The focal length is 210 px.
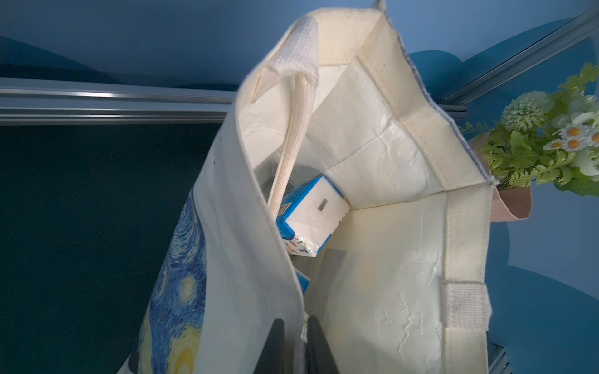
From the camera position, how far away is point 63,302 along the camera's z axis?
0.240m

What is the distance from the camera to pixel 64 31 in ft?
0.660

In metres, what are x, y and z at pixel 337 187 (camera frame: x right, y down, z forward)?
(0.056, -0.006, 0.281)

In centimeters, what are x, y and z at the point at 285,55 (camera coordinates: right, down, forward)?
(-0.5, -5.8, 9.5)

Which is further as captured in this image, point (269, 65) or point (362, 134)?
point (362, 134)

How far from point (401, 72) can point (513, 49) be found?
1.868ft

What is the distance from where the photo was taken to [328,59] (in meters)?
0.133

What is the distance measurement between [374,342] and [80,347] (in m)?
0.334

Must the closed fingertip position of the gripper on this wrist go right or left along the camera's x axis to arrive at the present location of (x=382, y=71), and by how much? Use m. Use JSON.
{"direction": "right", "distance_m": 0.060}

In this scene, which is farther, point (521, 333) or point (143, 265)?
point (521, 333)

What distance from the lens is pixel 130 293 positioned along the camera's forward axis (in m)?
0.268

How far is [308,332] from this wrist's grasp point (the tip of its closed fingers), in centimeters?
1.6

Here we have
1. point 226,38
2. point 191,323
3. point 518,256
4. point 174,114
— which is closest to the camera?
point 191,323

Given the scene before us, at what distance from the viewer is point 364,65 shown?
0.146 meters

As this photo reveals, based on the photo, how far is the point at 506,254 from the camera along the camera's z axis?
0.583m

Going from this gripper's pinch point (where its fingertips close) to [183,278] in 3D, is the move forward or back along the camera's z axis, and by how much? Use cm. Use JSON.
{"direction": "forward", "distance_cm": 6.0}

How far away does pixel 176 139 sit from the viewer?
32.0 centimetres

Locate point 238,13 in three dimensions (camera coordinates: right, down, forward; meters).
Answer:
(-0.064, -0.186, 0.232)

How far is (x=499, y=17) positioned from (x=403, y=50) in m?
0.414

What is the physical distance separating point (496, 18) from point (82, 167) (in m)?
0.672

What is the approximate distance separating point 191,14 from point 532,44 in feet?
2.274

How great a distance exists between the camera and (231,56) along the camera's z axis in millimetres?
282

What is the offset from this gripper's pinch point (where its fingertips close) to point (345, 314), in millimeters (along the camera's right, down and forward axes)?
(61, 92, 166)

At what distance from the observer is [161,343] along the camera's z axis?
0.559 feet

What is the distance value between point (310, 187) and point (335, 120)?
92 millimetres

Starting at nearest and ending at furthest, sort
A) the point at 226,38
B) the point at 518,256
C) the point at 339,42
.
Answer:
1. the point at 339,42
2. the point at 226,38
3. the point at 518,256
